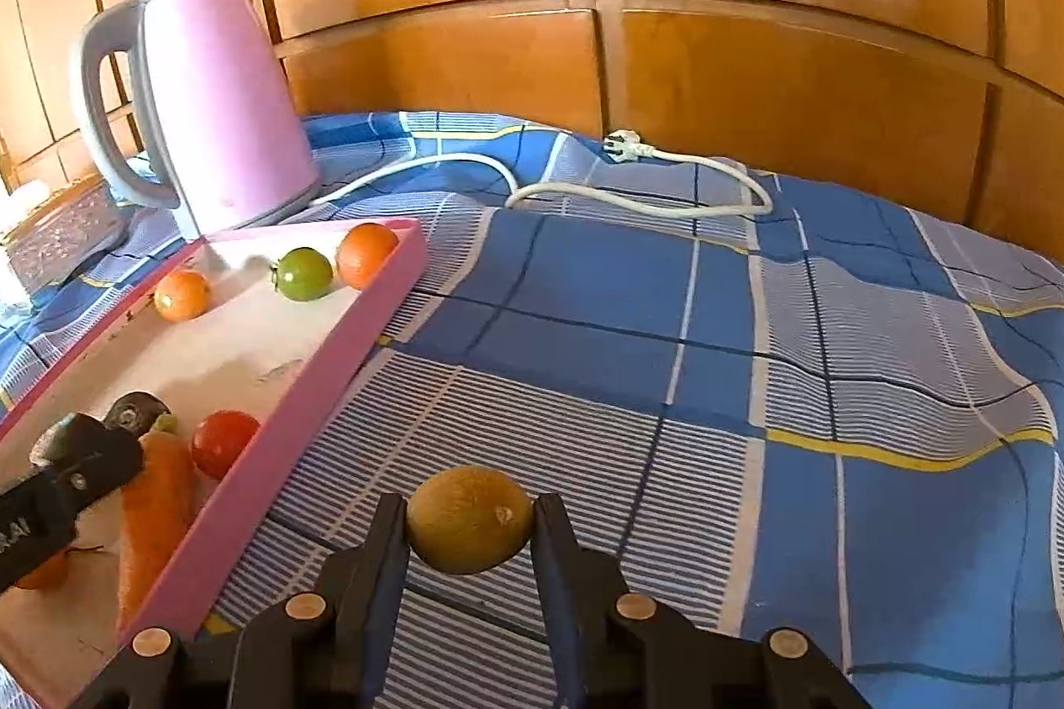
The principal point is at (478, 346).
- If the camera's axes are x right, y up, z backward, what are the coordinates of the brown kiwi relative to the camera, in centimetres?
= (0.0, -3.4, -10.5)
